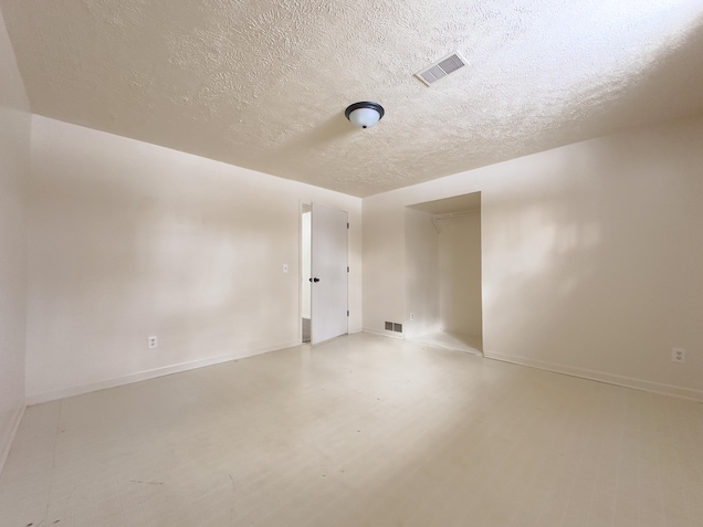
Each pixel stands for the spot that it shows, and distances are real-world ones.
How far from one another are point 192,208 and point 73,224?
3.18 feet

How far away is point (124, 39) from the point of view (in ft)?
4.91

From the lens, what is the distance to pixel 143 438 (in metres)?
1.78

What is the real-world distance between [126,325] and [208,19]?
8.61 feet

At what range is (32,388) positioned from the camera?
2.19 meters

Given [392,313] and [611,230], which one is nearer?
[611,230]

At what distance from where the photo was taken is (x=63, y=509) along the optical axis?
124 centimetres

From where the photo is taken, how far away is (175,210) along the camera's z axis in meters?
2.91

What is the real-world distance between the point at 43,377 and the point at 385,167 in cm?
381

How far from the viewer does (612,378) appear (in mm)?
2608

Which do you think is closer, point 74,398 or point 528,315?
point 74,398

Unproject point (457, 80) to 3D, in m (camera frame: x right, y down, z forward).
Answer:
(0.71, -1.23, 1.84)

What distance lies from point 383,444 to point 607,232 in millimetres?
2858

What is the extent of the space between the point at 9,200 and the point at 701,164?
16.6 feet

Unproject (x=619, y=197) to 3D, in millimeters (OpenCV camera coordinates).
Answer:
(2549, -633, 2607)

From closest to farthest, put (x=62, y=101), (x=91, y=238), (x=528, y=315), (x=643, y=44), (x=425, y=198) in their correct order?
(x=643, y=44) < (x=62, y=101) < (x=91, y=238) < (x=528, y=315) < (x=425, y=198)

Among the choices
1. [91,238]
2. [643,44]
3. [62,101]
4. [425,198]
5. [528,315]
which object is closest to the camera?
[643,44]

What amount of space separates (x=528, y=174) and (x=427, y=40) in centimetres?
230

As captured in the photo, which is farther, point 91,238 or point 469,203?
point 469,203

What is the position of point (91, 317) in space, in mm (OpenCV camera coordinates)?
(-2327, 482, 2449)

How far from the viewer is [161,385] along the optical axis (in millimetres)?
2584

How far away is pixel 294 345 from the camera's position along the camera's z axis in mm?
3895

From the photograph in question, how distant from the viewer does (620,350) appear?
8.48 feet
